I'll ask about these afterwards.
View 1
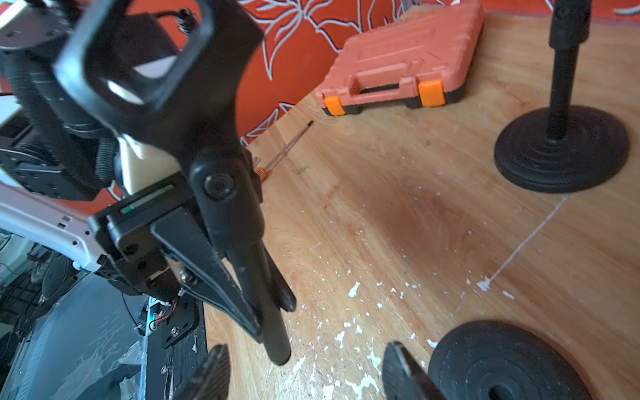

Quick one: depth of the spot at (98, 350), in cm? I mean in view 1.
52.8
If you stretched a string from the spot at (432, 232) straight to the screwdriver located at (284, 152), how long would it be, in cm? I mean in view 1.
36.3
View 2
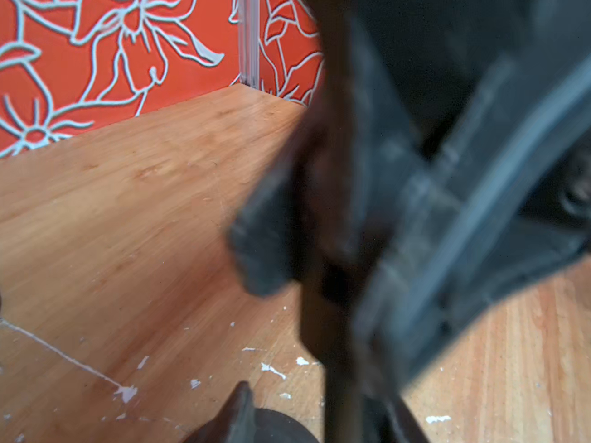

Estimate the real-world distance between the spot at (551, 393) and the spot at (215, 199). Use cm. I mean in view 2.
37.9
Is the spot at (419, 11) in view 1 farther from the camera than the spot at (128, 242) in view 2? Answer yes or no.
yes
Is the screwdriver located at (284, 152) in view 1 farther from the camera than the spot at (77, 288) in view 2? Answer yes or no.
yes
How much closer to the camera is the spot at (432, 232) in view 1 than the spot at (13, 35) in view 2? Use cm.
5.8
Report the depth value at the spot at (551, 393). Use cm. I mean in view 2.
23.7
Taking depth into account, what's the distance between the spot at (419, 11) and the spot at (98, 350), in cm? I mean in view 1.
98.6
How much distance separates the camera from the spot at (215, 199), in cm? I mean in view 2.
39.1
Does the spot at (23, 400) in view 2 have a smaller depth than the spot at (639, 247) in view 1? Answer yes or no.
yes
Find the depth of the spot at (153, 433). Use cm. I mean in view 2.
20.2
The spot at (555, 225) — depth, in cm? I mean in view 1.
29.4
